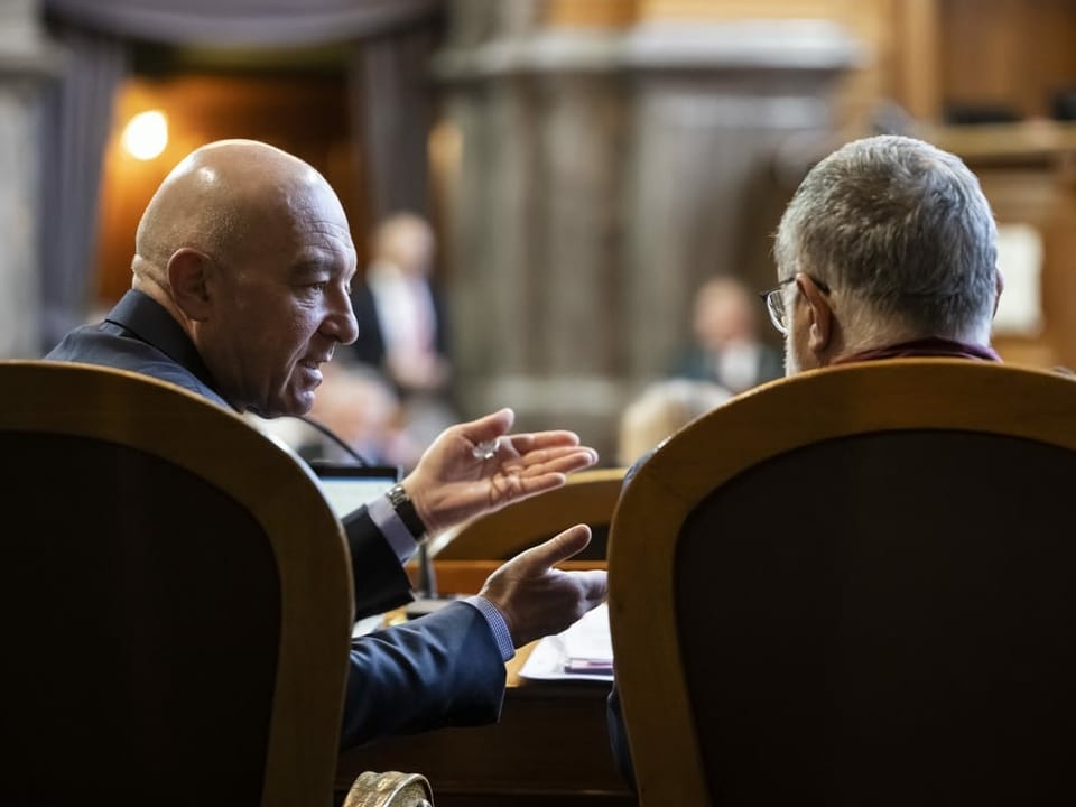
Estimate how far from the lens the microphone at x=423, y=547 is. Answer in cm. 301 centimetres
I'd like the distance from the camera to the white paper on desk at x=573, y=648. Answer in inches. 104 inches
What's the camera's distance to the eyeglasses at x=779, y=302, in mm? 2802 millimetres
